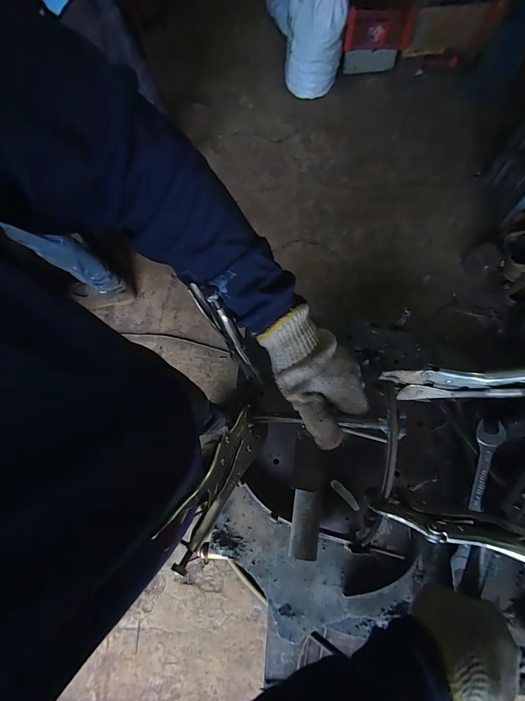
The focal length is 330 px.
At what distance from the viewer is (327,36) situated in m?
1.798

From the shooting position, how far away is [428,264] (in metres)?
1.535

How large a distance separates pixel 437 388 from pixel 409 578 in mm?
234

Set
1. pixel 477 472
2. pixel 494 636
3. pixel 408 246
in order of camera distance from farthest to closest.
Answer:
pixel 408 246, pixel 477 472, pixel 494 636

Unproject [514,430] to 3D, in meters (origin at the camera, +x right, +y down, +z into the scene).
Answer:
(0.339, 0.110, 0.414)

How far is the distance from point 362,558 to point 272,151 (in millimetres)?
1968

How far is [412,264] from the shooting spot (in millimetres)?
1555

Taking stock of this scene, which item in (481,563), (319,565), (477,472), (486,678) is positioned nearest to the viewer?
(486,678)

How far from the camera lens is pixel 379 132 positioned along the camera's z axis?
6.121ft

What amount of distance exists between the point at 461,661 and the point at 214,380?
1.213m

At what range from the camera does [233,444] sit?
35.3 centimetres

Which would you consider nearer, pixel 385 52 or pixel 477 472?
pixel 477 472

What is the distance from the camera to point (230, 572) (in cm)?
106.2

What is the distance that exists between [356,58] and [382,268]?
131.3 centimetres

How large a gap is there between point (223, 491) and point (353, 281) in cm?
147.8

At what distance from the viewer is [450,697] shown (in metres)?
0.209

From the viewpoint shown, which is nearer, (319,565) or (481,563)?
(481,563)

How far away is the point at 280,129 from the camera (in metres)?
1.862

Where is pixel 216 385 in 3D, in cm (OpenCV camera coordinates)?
(-19.1, 16.0, 137.4)

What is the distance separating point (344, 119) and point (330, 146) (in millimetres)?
214

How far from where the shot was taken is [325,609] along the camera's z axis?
0.347 meters

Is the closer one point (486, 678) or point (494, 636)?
point (486, 678)

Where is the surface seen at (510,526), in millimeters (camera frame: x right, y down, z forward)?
(247, 176, 296)
